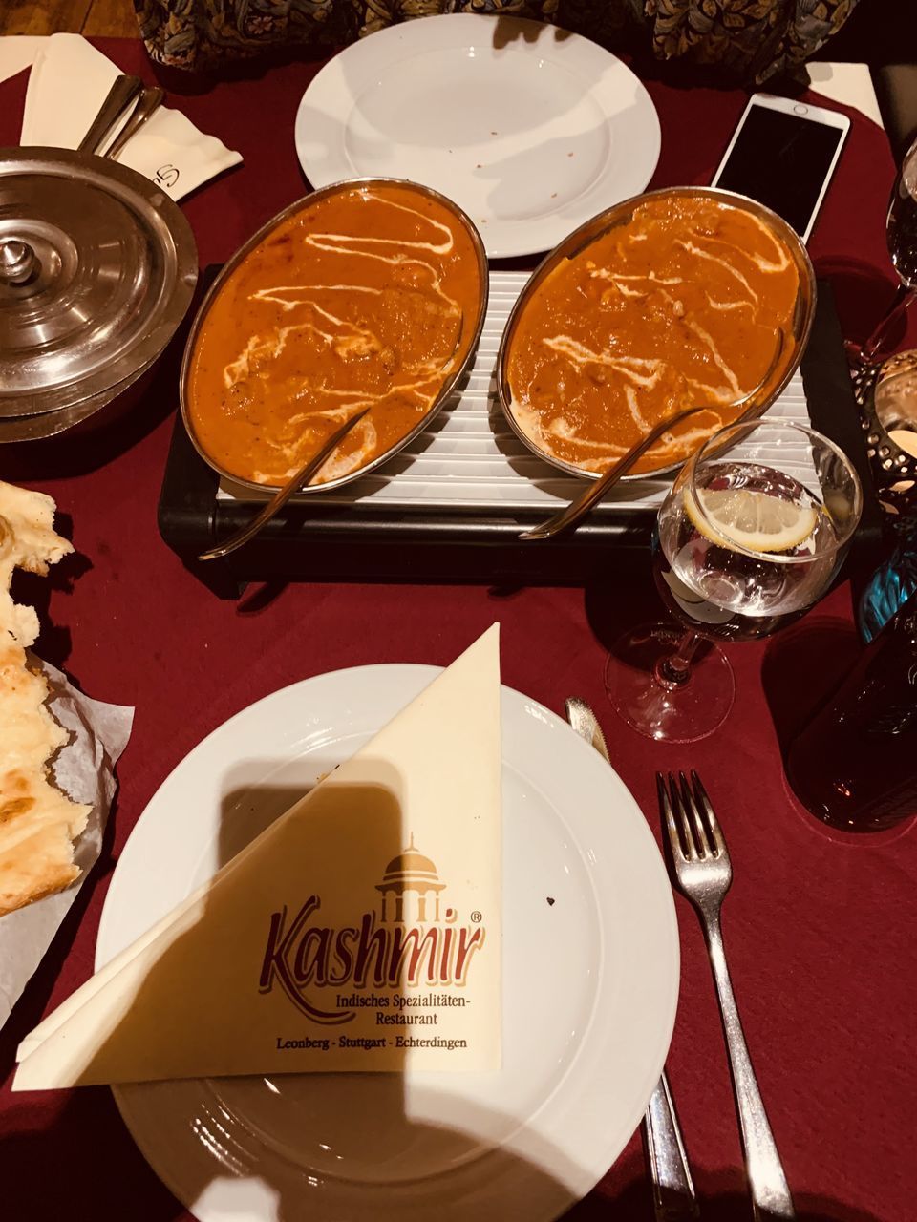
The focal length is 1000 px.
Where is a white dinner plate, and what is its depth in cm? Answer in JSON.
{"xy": [485, 123], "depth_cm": 68.5}
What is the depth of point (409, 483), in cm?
51.8
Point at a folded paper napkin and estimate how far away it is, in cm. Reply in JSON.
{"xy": [326, 925], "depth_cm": 43.2}
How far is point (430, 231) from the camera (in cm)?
57.7
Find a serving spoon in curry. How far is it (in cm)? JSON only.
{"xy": [629, 459], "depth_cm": 49.4}
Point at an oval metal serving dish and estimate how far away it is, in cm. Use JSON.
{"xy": [619, 219], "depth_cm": 57.2}
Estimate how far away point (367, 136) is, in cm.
67.4
